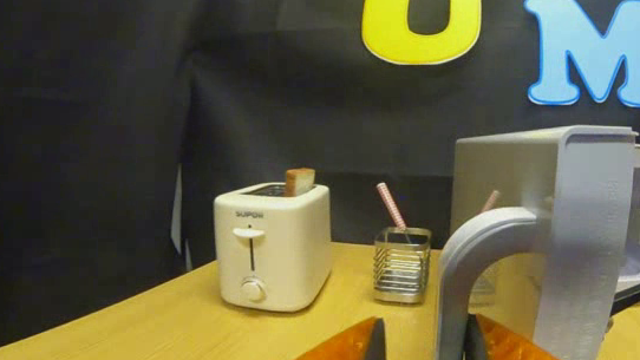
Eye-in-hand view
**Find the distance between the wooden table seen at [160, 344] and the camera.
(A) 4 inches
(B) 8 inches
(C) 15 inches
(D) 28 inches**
(C) 15 inches

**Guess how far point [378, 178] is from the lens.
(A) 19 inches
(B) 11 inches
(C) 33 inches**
(C) 33 inches

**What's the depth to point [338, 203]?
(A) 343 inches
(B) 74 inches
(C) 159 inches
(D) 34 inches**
(D) 34 inches

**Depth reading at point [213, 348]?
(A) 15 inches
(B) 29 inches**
(A) 15 inches

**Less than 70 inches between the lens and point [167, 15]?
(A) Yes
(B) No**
(A) Yes

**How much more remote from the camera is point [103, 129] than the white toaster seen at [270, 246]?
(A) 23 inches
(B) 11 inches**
(B) 11 inches

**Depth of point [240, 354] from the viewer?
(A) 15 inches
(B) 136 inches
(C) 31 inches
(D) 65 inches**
(A) 15 inches

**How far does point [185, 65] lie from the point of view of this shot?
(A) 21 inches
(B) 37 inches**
(B) 37 inches

